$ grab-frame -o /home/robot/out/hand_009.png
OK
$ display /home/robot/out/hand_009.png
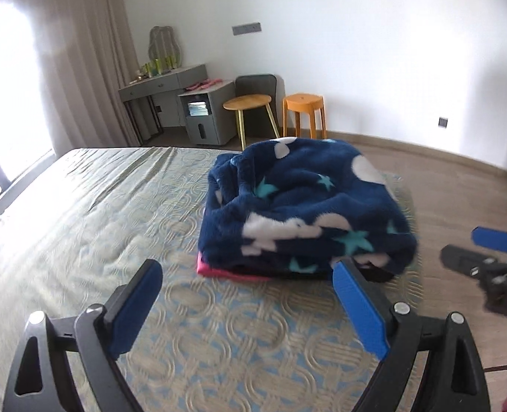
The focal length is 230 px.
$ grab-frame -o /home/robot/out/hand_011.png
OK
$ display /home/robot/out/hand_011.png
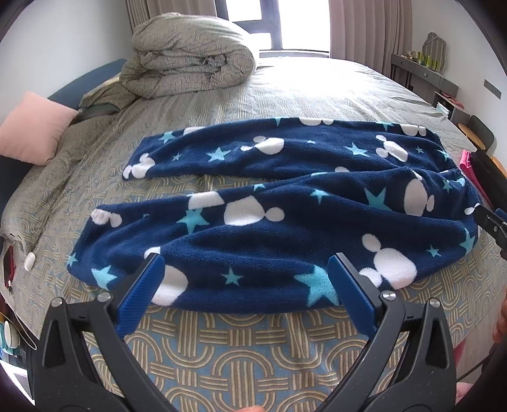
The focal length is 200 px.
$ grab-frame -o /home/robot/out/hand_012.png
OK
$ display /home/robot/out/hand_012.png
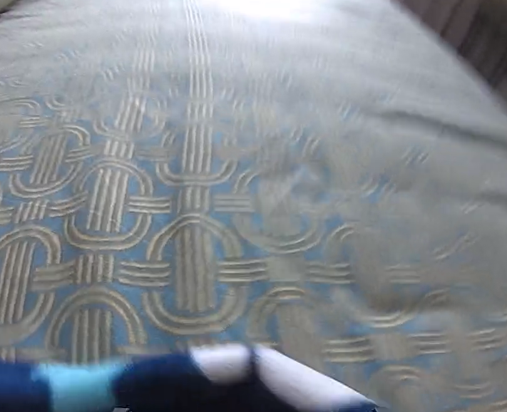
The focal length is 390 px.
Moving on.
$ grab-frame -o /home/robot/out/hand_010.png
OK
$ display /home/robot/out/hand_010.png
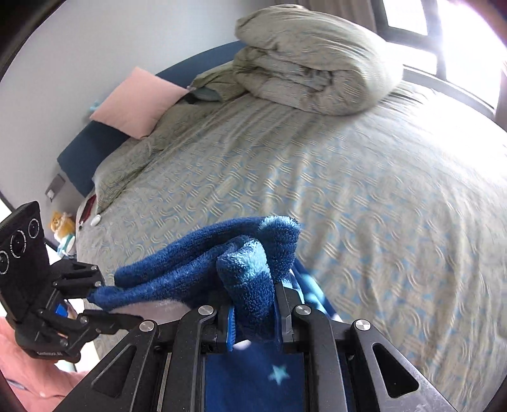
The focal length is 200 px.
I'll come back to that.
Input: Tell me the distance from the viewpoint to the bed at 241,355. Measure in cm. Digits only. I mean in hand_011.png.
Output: 16
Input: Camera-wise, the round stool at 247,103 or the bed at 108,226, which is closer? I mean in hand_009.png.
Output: bed
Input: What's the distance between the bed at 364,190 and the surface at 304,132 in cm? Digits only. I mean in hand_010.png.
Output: 24
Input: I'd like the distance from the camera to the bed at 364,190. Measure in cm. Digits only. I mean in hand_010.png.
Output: 33
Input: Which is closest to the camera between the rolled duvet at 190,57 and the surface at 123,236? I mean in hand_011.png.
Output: surface at 123,236
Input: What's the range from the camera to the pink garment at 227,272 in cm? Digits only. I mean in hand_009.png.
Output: 36
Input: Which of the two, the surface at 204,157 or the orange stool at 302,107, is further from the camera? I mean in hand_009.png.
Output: orange stool at 302,107
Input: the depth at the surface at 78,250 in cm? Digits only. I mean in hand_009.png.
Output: 46
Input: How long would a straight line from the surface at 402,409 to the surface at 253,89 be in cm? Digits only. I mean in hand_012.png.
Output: 36
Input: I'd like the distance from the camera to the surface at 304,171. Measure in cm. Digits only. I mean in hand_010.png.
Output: 40
